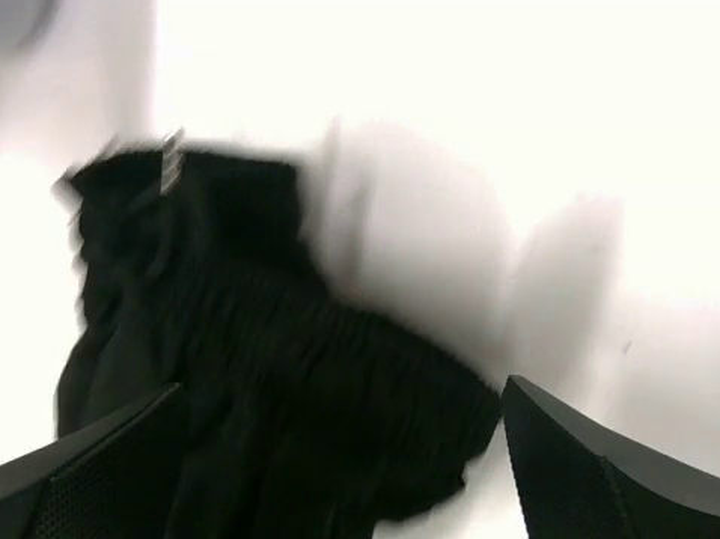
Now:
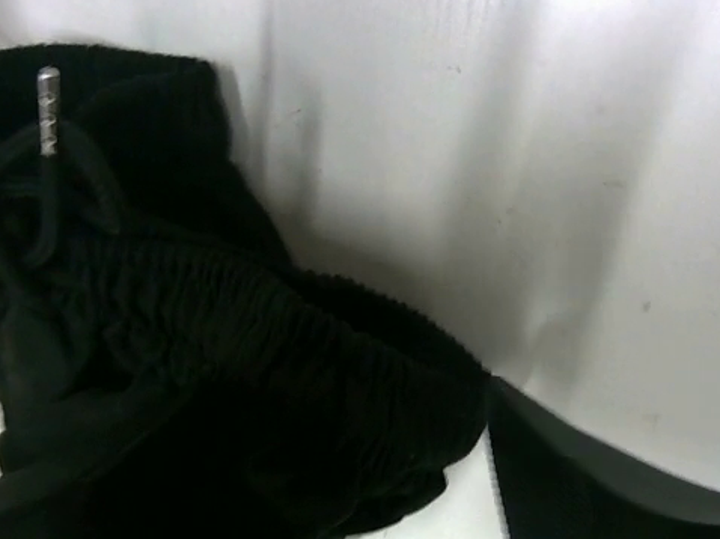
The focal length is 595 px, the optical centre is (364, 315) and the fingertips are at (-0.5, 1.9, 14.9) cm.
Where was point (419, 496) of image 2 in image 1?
[443, 491]
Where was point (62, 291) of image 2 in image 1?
[163, 311]
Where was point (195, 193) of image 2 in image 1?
[272, 252]
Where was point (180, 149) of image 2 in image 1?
[264, 221]
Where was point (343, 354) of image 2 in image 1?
[369, 350]
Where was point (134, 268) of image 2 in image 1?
[219, 288]
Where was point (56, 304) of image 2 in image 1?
[158, 321]
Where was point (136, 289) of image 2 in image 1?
[216, 308]
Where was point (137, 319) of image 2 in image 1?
[211, 335]
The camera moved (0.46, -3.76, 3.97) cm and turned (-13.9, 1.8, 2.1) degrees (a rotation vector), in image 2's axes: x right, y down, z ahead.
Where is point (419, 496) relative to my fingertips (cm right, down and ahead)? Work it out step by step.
Match in image 1: (443, 491)
Lens distortion: small
Without the rotation = (443, 491) rotated by (13.9, -1.8, -2.1) degrees = (425, 339)
Disparity in y = 339 − 496 = -157 px
Pixels from centre = 339 − 315 = 24 px
Depth = (focal length × move down − pixels from centre × move ahead) / disparity = (595 × (-3.76) − 24 × 3.97) / (-157) = (-2237.2 − 95.28) / (-157) = -2332.48 / (-157) = 14.9 cm
Right of the camera = (x − centre x) × depth / focal length = (419 − 364) × 14.9 / 595 = 1.4 cm
Down from the camera = (y − centre y) × depth / focal length = (496 − 315) × 14.9 / 595 = 4.5 cm
From the fingertips = (right, down, depth) − fingertips = (1.4, 4.5, 14.9) − (-0.5, 1.9, 14.9) = (1.9, 2.6, 0.0) cm
Between the fingers? maybe
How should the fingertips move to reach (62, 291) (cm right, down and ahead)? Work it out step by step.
Match in image 1: (163, 311)
Lens distortion: small
Without the rotation = (163, 311) rotated by (13.9, -1.8, -2.1) degrees = (133, 171)
Disparity in y = 171 − 291 = -120 px
Pixels from centre = 171 − 315 = -144 px
Depth = (focal length × move down − pixels from centre × move ahead) / disparity = (595 × (-3.76) − (-144) × 3.97) / (-120) = (-2237.2 − (-571.68)) / (-120) = -1665.52 / (-120) = 13.9 cm
Right of the camera = (x − centre x) × depth / focal length = (62 − 364) × 13.9 / 595 = -7.1 cm
Down from the camera = (y − centre y) × depth / focal length = (291 − 315) × 13.9 / 595 = -0.6 cm
From the fingertips = (right, down, depth) − fingertips = (-7.1, -0.6, 13.9) − (-0.5, 1.9, 14.9) = (-6.6, -2.5, -1.0) cm
Between the fingers? no
